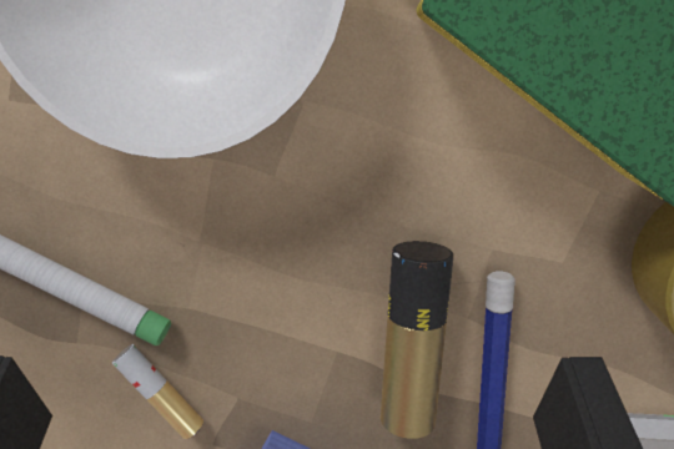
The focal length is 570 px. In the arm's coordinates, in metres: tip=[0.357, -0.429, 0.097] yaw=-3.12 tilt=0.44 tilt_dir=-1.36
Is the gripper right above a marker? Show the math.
Marker: pixel (51, 277)
Going straight down, the gripper lands at: (330, 238)
Offset right in the image ≈ -0.105 m
Offset up in the image ≈ -0.015 m
Image right, in the arm's axes = (cos(yaw), sin(yaw)) = (cos(-3.12), sin(-3.12)) = (-1.000, -0.022)
Image up, in the arm's axes = (-sin(yaw), cos(yaw)) = (0.022, -1.000)
Move = offset right × image right + offset up × image up = -0.105 × (-1.000, -0.022) + (-0.015) × (0.022, -1.000) = (0.105, 0.017) m
New position = tip + move = (0.357, -0.429) + (0.105, 0.017) = (0.462, -0.412) m
Length of the move = √(0.105² + 0.017²) = 0.106 m
Lined up (within 0.02 m)? 0.106 ≥ 0.02, so no
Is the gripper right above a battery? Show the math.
Battery: pixel (415, 337)
Going straight down, the gripper lands at: (330, 238)
Offset right in the image ≈ 0.030 m
Offset up in the image ≈ -0.028 m
Image right, in the arm's axes = (cos(yaw), sin(yaw)) = (cos(-3.12), sin(-3.12)) = (-1.000, -0.022)
Image up, in the arm's axes = (-sin(yaw), cos(yaw)) = (0.022, -1.000)
Move = offset right × image right + offset up × image up = 0.030 × (-1.000, -0.022) + (-0.028) × (0.022, -1.000) = (-0.031, 0.027) m
New position = tip + move = (0.357, -0.429) + (-0.031, 0.027) = (0.326, -0.402) m
Length of the move = √((-0.031)² + 0.027²) = 0.041 m
Lined up (within 0.02 m)? 0.041 ≥ 0.02, so no
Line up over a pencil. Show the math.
Pencil: pixel (494, 358)
Going straight down, the gripper lands at: (330, 238)
Offset right in the image ≈ 0.060 m
Offset up in the image ≈ -0.041 m
Image right, in the arm's axes = (cos(yaw), sin(yaw)) = (cos(-3.12), sin(-3.12)) = (-1.000, -0.022)
Image up, in the arm's axes = (-sin(yaw), cos(yaw)) = (0.022, -1.000)
Move = offset right × image right + offset up × image up = 0.060 × (-1.000, -0.022) + (-0.041) × (0.022, -1.000) = (-0.061, 0.040) m
New position = tip + move = (0.357, -0.429) + (-0.061, 0.040) = (0.296, -0.389) m
Length of the move = √((-0.061)² + 0.040²) = 0.073 m
Lined up before moving (within 0.02 m)? 0.073 ≥ 0.02, so no
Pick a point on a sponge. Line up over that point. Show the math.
Sponge: pixel (612, 77)
Going straight down, the gripper lands at: (330, 238)
Offset right in the image ≈ 0.076 m
Offset up in the image ≈ 0.059 m
Image right, in the arm's axes = (cos(yaw), sin(yaw)) = (cos(-3.12), sin(-3.12)) = (-1.000, -0.022)
Image up, in the arm's axes = (-sin(yaw), cos(yaw)) = (0.022, -1.000)
Move = offset right × image right + offset up × image up = 0.076 × (-1.000, -0.022) + 0.059 × (0.022, -1.000) = (-0.075, -0.061) m
New position = tip + move = (0.357, -0.429) + (-0.075, -0.061) = (0.282, -0.490) m
Length of the move = √((-0.075)² + (-0.061)²) = 0.097 m
Lined up before moving (within 0.02 m)? 0.097 ≥ 0.02, so no
